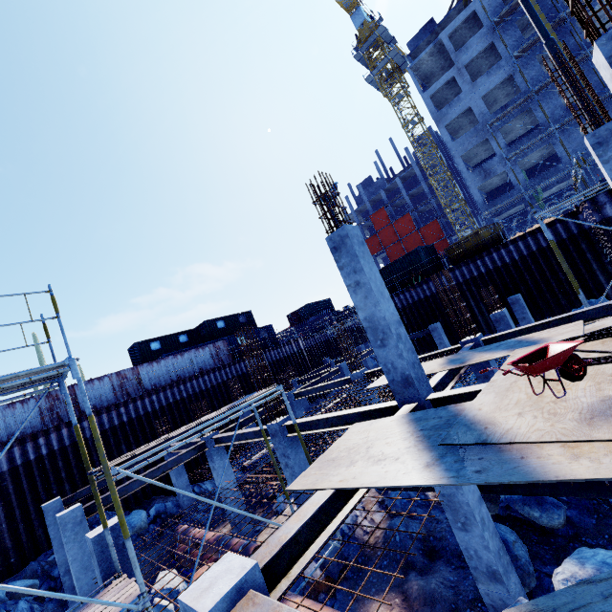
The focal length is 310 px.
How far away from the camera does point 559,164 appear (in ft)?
90.5

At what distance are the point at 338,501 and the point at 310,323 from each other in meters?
44.3

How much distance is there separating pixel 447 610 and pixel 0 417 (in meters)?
23.3

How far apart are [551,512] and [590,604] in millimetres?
7393

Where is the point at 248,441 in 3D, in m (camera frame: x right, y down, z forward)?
(-2.12, 4.95, 11.20)

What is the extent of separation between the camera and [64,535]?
9.16 meters

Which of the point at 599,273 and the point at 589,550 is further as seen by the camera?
the point at 599,273

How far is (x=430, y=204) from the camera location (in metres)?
60.8

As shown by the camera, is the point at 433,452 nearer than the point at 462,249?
Yes

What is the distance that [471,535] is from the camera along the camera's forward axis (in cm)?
612

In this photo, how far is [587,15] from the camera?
402cm

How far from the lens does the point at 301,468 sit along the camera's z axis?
31.6 feet

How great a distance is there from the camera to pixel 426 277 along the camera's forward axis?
79.4ft

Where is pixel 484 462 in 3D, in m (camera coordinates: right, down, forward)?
(1.97, 1.73, 3.38)

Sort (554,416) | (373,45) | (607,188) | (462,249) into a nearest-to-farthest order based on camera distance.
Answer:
(554,416)
(607,188)
(462,249)
(373,45)

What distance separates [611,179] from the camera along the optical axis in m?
7.50

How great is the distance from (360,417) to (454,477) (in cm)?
459

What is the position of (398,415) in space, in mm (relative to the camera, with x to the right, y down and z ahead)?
(1826, 2166, 6055)

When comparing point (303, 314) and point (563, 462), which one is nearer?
point (563, 462)

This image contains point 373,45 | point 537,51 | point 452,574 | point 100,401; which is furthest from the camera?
point 373,45

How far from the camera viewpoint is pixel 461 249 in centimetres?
2300

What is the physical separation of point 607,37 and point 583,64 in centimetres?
3533

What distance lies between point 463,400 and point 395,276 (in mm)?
21131
